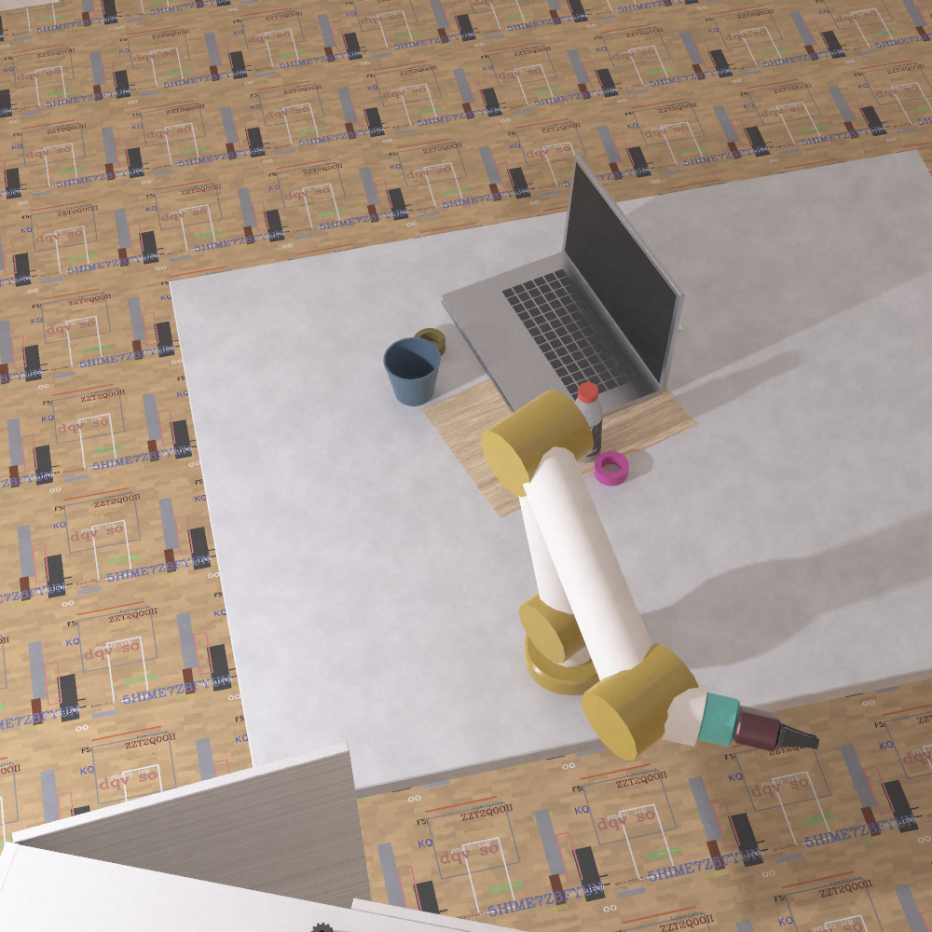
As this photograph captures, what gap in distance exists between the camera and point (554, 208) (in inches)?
162.98

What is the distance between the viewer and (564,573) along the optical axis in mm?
2307

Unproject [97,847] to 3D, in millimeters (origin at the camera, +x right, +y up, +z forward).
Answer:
(-455, -471, 2374)

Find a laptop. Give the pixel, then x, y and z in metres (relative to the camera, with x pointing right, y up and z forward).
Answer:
(577, 311), at (0.179, 0.248, 3.089)

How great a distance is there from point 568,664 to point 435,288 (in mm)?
779

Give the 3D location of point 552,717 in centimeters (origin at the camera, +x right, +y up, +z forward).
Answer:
(11.9, -34.6, 264.3)

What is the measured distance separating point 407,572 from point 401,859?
25.26 inches

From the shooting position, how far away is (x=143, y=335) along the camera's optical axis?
394.2 centimetres

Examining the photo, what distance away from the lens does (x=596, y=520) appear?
2.33 metres

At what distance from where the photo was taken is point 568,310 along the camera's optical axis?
10.139 ft

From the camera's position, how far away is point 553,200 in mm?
4154

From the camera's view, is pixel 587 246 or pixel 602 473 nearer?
pixel 602 473

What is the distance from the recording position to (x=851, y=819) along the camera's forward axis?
3.22 m

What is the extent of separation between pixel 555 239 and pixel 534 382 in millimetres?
329

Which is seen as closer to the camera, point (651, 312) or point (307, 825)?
point (307, 825)

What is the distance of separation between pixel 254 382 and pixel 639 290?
0.62 m

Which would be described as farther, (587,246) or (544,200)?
(544,200)

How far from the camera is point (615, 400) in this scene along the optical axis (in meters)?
2.97
